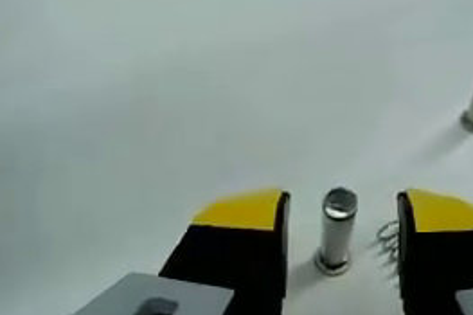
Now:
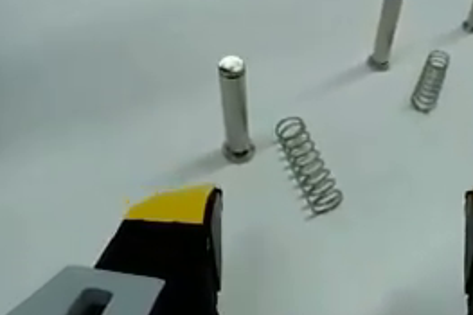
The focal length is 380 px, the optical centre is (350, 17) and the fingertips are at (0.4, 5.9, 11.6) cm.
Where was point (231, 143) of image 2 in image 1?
[326, 255]
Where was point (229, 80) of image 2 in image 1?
[335, 221]
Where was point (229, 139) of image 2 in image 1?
[324, 252]
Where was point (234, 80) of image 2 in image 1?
[342, 222]
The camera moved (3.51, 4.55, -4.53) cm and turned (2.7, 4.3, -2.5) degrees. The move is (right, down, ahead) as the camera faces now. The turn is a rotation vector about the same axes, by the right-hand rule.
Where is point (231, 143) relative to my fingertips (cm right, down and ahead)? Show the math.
Same point in image 1: (326, 255)
Lens distortion: too large to triangulate
Estimated depth ≈ 17.4 cm
Right of the camera ≈ -5.9 cm
Down from the camera ≈ 6.2 cm
Offset = (right, down, depth) - fingertips = (-5.9, 6.2, 17.4) - (0.4, 5.9, 11.6) = (-6.3, 0.3, 5.8) cm
Between the fingers? no
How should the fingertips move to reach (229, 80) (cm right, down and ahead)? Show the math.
Same point in image 1: (335, 221)
Lens distortion: too large to triangulate
Estimated depth ≈ 15.2 cm
Right of the camera ≈ -5.1 cm
Down from the camera ≈ 2.6 cm
Offset = (right, down, depth) - fingertips = (-5.1, 2.6, 15.2) - (0.4, 5.9, 11.6) = (-5.5, -3.3, 3.6) cm
Between the fingers? no
